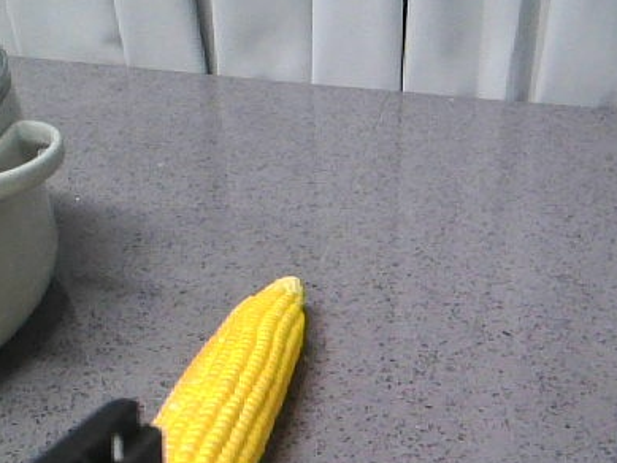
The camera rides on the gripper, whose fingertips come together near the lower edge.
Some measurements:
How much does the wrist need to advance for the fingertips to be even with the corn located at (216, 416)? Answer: 7.4 in
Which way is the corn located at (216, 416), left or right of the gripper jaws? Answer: Left
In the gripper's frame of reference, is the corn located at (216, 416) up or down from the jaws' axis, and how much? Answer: Down 4.7 in
